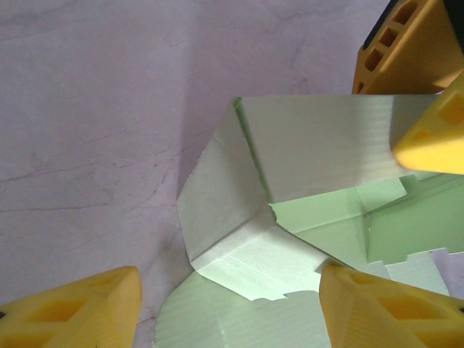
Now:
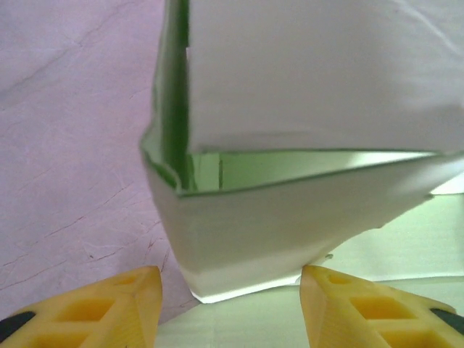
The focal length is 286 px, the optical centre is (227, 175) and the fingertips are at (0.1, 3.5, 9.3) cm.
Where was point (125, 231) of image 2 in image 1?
[139, 152]
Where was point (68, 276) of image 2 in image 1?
[98, 173]
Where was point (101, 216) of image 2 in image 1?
[122, 138]
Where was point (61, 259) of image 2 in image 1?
[93, 162]
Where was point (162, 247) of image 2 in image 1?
[163, 168]
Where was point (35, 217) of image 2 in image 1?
[72, 128]
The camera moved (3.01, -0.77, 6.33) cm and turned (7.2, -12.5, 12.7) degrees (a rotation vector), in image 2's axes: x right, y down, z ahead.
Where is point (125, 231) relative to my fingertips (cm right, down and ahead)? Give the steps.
Same point in image 1: (139, 152)
Lens distortion: small
With the camera's turn undone = (139, 152) rotated by (-7.2, 12.5, -12.7) degrees = (205, 200)
Shift in x = 205 - 125 = 80 px
Pixels from centre = 205 - 227 = -22 px
Depth = (focal length · move right - pixels from centre · move ahead) / shift = (286 · 3.01 - (-22) · 6.33) / 80 = (860.86 - (-139.26)) / 80 = 1000.12 / 80 = 12.5 cm
Right of the camera = (x - centre x) · depth / focal length = (125 - 227) · 12.5 / 286 = -4.5 cm
Down from the camera = (y - centre y) · depth / focal length = (231 - 175) · 12.5 / 286 = 2.4 cm
From the fingertips = (right, down, depth) - fingertips = (-4.5, 2.4, 12.5) - (0.1, 3.5, 9.3) = (-4.6, -1.1, 3.2) cm
If I closed now, would that point be between the fingertips? no
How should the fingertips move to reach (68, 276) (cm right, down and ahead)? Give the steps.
Same point in image 1: (98, 173)
Lens distortion: small
With the camera's turn undone = (98, 173) rotated by (-7.2, 12.5, -12.7) degrees = (172, 228)
Shift in x = 172 - 68 = 104 px
Pixels from centre = 172 - 227 = -55 px
Depth = (focal length · move right - pixels from centre · move ahead) / shift = (286 · 3.01 - (-55) · 6.33) / 104 = (860.86 - (-348.15)) / 104 = 1209.01 / 104 = 11.6 cm
Right of the camera ≈ -6.6 cm
Down from the camera ≈ 4.2 cm
From the fingertips = (right, down, depth) - fingertips = (-6.6, 4.2, 11.6) - (0.1, 3.5, 9.3) = (-6.7, 0.7, 2.3) cm
If I closed now, would that point be between the fingertips? no
